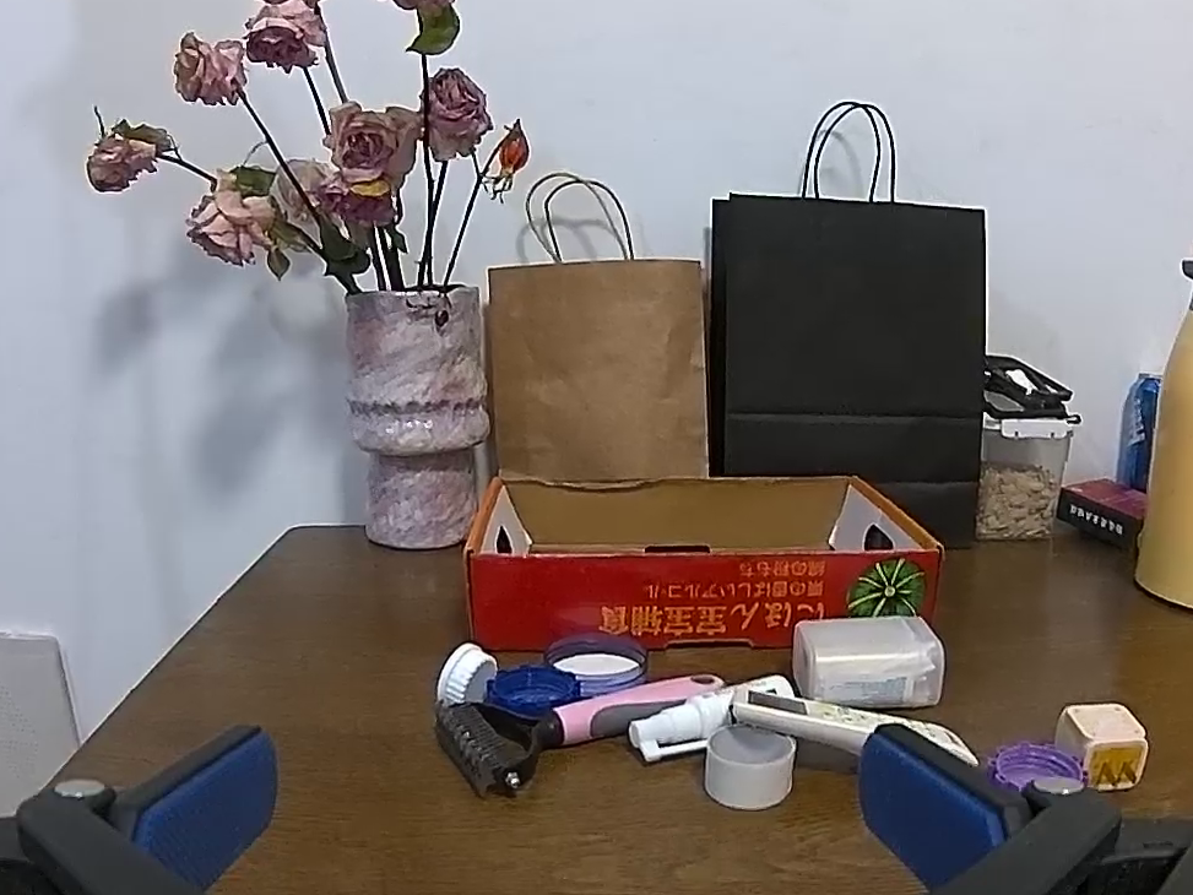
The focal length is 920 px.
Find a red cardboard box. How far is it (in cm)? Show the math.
Position in the image: (652, 559)
Opposite edges: (466, 563), (939, 563)
Apparent span = 939 − 466 = 473 px
Physical span ≈ 32.9 cm
Depth = focal length × physical span ÷ apparent span = 920 × 32.9 ÷ 473 = 64.0 cm
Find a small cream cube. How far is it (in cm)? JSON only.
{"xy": [1110, 742], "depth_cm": 41.0}
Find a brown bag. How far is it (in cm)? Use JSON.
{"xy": [591, 350], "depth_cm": 86.8}
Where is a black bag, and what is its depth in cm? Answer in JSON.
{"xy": [844, 310], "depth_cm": 80.8}
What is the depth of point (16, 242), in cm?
89.8
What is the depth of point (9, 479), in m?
0.972
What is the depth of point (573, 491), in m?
0.835
